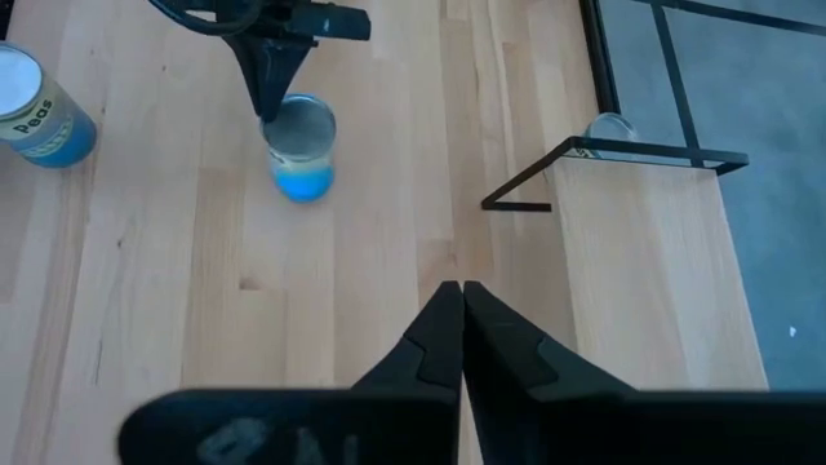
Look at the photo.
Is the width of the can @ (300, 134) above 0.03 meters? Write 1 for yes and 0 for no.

1

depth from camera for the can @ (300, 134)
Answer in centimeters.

38.3 centimeters

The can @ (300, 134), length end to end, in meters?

0.112 meters

